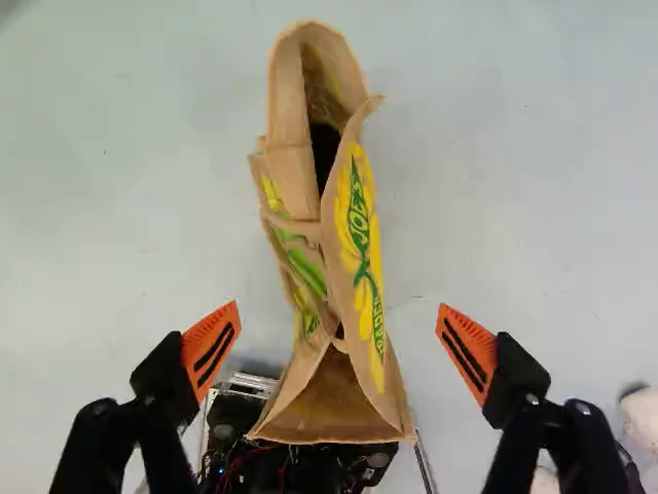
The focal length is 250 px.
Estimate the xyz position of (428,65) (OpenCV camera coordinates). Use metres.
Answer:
(0.167, -0.353, 0.452)

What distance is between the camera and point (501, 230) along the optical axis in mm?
561

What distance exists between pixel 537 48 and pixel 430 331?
0.635m

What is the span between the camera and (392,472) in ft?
2.766

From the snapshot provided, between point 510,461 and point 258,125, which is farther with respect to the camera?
point 258,125

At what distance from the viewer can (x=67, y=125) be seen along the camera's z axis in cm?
47.4

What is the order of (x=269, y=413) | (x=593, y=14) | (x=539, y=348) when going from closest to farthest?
(x=269, y=413)
(x=593, y=14)
(x=539, y=348)

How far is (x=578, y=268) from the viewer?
0.596 meters

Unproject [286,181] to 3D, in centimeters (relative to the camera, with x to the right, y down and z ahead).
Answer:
(-5.0, -7.3, 24.1)

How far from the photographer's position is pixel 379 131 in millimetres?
488

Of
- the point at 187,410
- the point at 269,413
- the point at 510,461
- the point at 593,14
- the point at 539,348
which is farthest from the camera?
the point at 539,348

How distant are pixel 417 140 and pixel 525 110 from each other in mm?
219

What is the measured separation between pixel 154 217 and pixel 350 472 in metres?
0.756

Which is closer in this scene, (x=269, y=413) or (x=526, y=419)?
(x=526, y=419)

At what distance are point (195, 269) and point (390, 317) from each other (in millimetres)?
492

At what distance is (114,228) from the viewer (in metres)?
0.549

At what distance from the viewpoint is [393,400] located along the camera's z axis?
0.335 meters

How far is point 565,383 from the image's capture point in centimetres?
72.5

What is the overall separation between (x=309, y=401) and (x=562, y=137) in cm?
69.5

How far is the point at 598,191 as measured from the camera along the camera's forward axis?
0.536m

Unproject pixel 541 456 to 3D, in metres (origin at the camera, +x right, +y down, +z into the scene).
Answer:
(0.735, 0.722, 0.859)

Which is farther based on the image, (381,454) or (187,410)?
(381,454)

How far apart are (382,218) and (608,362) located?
81.8 cm
